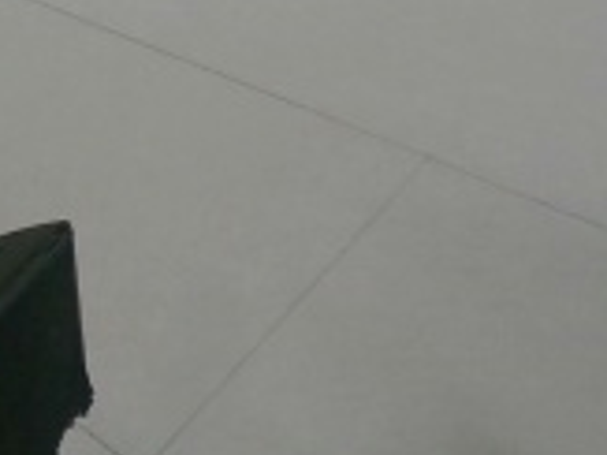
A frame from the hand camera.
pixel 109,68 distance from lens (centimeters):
23
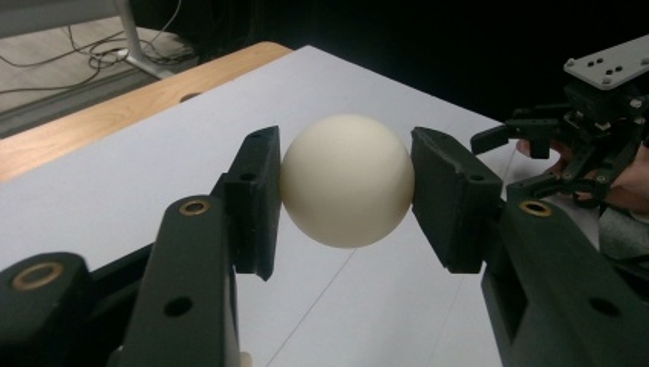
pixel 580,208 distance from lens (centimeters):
38
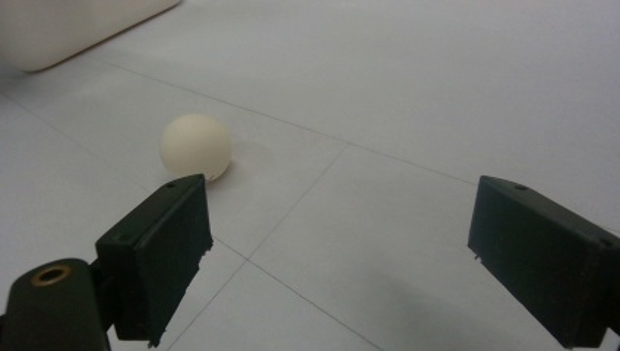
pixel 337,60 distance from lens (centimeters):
27
